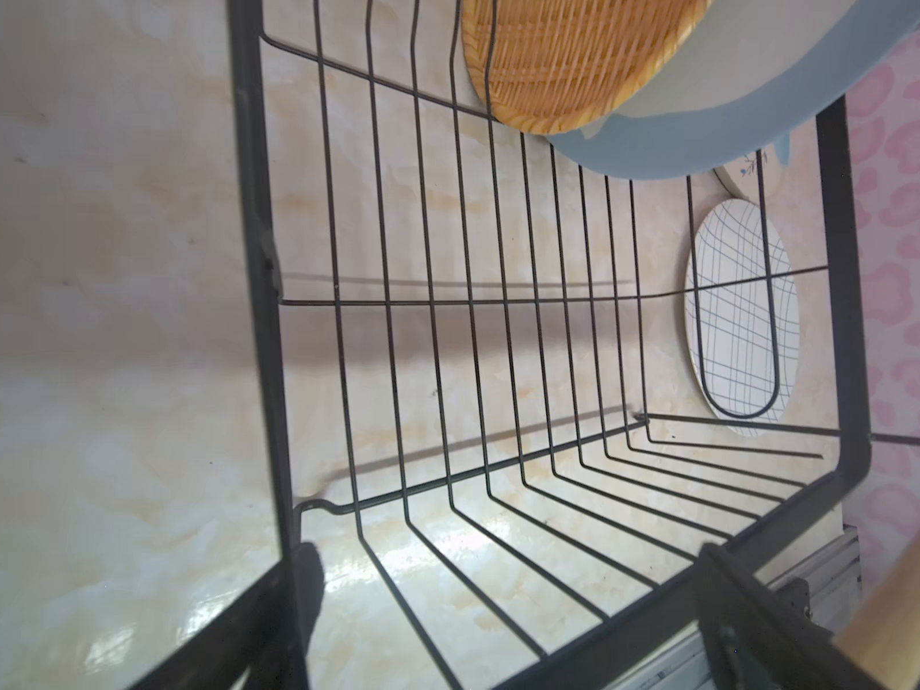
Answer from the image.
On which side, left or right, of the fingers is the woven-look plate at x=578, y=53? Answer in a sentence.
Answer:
In the photo, the woven-look plate at x=578, y=53 is found to the right of the gripper.
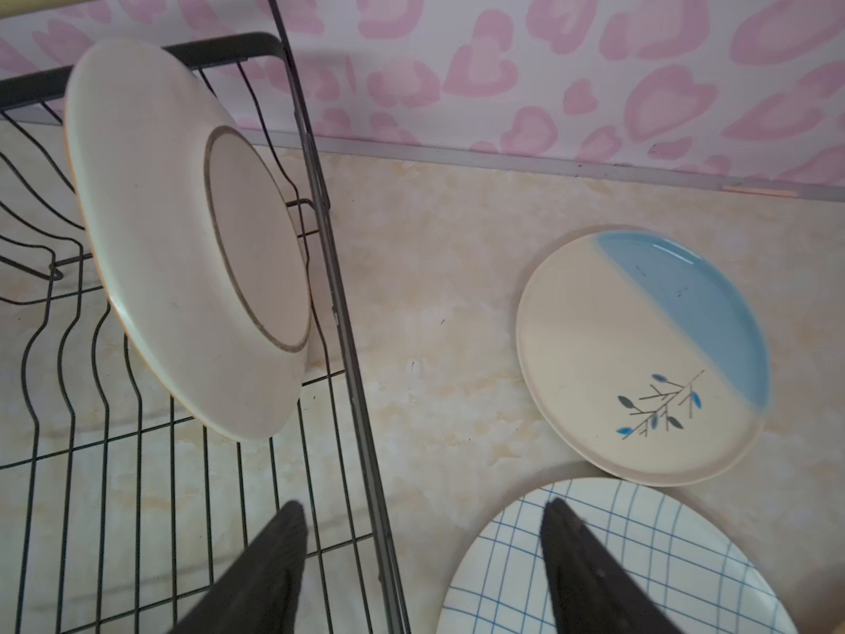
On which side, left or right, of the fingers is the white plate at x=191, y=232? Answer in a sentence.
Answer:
In the photo, the white plate at x=191, y=232 is found to the left of the gripper.
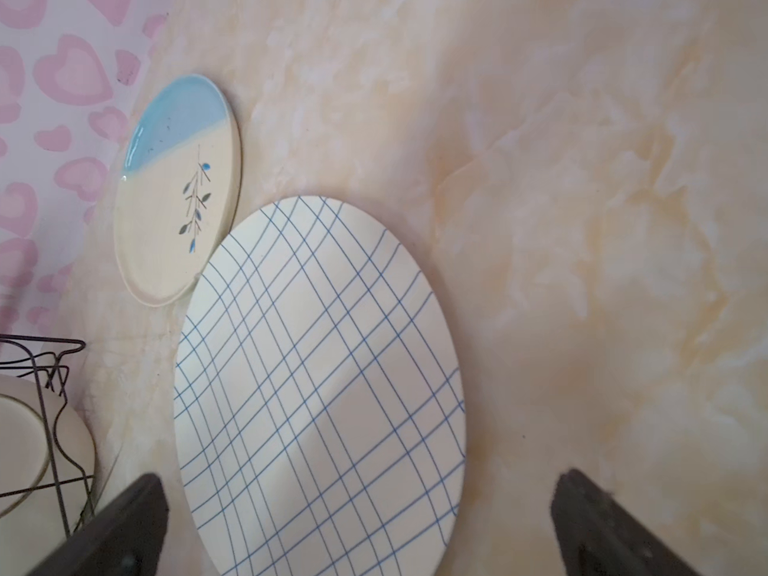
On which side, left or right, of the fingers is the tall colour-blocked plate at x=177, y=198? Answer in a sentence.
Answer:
In the photo, the tall colour-blocked plate at x=177, y=198 is found to the left of the gripper.
